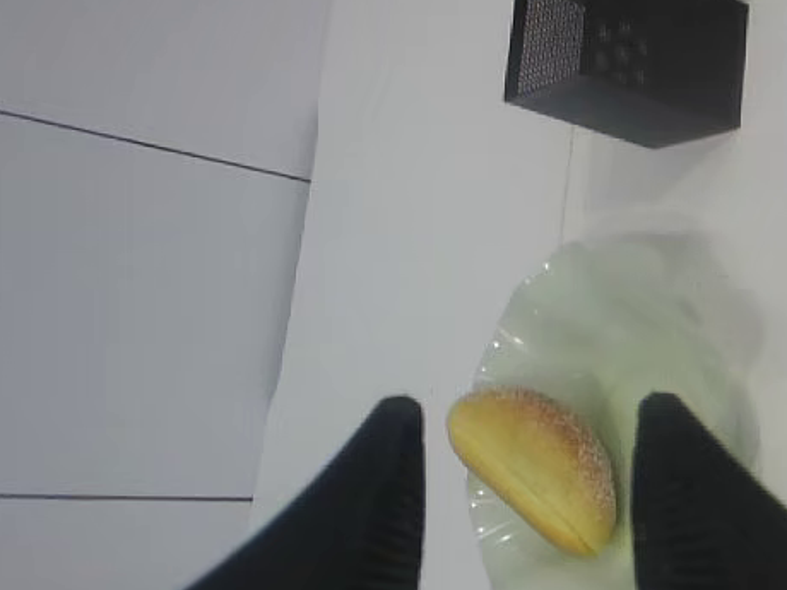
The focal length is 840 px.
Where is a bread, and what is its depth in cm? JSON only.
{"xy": [522, 442], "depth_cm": 46.1}
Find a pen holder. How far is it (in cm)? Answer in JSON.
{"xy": [625, 48], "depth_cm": 41.5}
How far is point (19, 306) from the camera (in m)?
0.93
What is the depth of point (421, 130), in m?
0.82
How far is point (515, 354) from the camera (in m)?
0.51
